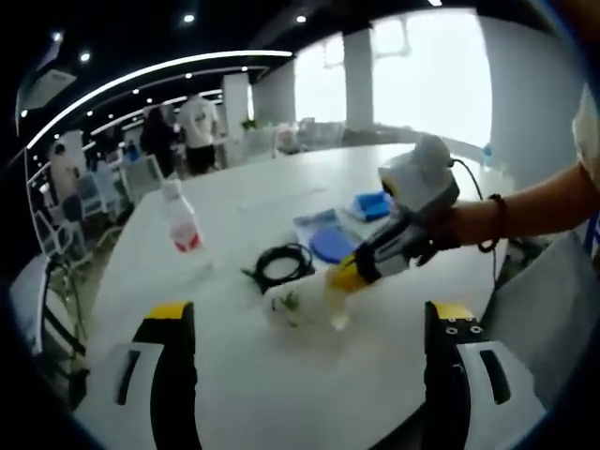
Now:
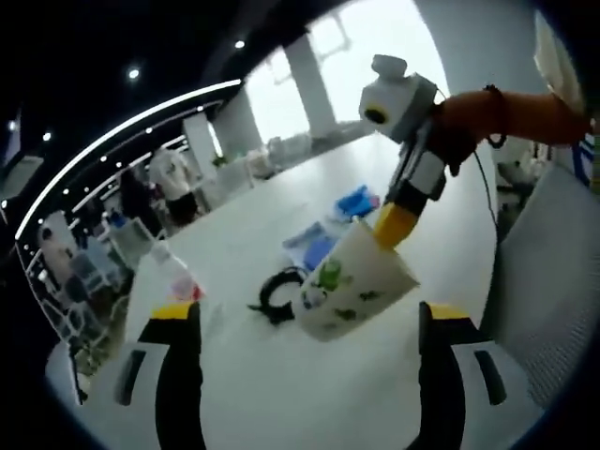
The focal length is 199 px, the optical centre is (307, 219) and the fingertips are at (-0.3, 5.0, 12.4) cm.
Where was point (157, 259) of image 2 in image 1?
[166, 196]
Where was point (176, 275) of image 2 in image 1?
[180, 218]
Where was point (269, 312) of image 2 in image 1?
[262, 282]
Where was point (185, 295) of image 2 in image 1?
[183, 240]
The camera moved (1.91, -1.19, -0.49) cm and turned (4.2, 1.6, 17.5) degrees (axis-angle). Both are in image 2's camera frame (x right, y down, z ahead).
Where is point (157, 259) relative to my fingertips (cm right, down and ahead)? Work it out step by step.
In image 1: (166, 196)
Lens distortion: too large to triangulate
Estimated depth ≈ 24.5 cm
Right of the camera ≈ -23.7 cm
Down from the camera ≈ 6.2 cm
Offset = (right, down, depth) - fingertips = (-23.7, 6.2, 24.5) - (-0.3, 5.0, 12.4) = (-23.4, 1.2, 12.1) cm
Between the fingers? no
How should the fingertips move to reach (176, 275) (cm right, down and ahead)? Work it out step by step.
In image 1: (180, 218)
Lens distortion: too large to triangulate
Estimated depth ≈ 25.8 cm
Right of the camera ≈ -20.8 cm
Down from the camera ≈ 8.8 cm
Offset = (right, down, depth) - fingertips = (-20.8, 8.8, 25.8) - (-0.3, 5.0, 12.4) = (-20.5, 3.8, 13.4) cm
Between the fingers? no
